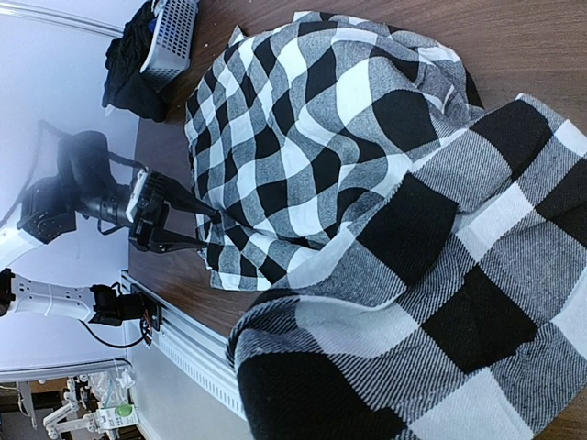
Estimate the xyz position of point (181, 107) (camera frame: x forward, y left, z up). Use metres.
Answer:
(0.585, 0.242, 0.228)

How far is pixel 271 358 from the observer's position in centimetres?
8.5

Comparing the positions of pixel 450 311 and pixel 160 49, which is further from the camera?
pixel 160 49

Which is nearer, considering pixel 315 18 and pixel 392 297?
pixel 392 297

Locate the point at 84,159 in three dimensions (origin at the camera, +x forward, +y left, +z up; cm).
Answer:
(30.7, 25.5, 7.1)

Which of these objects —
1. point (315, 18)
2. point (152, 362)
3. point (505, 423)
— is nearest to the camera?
point (505, 423)

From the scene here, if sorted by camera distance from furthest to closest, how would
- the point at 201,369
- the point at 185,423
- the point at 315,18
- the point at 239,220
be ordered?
the point at 185,423, the point at 201,369, the point at 239,220, the point at 315,18

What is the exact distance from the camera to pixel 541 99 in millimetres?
183

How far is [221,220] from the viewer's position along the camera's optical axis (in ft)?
1.412

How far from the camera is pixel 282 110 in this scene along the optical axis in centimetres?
32.1

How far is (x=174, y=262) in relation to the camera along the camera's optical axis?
1.856 ft

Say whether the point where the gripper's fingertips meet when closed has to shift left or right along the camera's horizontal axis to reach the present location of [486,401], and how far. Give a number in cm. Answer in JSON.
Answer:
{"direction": "right", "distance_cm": 6.0}

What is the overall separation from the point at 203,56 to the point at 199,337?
0.534 meters

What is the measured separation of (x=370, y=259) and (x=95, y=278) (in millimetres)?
905

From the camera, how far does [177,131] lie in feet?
1.930

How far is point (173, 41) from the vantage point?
529 millimetres

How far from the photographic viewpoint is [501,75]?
0.206 m

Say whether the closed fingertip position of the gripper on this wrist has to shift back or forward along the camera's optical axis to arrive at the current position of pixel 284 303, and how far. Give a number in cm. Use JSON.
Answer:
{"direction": "forward", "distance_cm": 1.9}

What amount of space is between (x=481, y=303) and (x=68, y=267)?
3.080 ft

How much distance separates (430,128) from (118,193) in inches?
14.85

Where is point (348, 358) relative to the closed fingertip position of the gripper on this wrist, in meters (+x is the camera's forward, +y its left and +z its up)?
(0.000, -0.014, 0.009)

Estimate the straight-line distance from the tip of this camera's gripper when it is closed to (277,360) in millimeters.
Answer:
17

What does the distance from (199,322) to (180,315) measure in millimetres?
72

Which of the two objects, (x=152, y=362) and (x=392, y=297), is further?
(x=152, y=362)

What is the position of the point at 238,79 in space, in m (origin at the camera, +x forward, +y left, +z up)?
(0.399, 0.084, 0.193)

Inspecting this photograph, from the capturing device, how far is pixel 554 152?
0.360 ft

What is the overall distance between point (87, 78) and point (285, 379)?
3.212 feet
